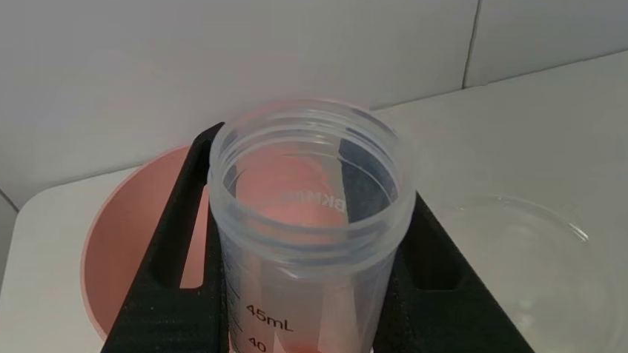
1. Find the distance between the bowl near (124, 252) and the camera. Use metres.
0.283
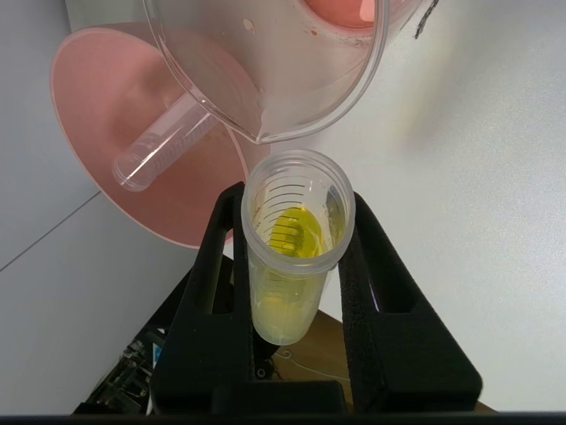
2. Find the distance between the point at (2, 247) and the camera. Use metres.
0.329
